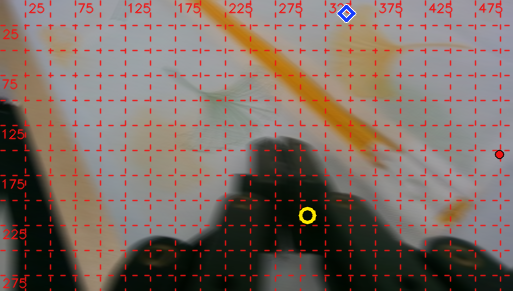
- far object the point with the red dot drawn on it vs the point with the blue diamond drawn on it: The point with the blue diamond drawn on it.
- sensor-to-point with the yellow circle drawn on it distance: 0.07 meters.
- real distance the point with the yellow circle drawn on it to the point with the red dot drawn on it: 0.08 meters.
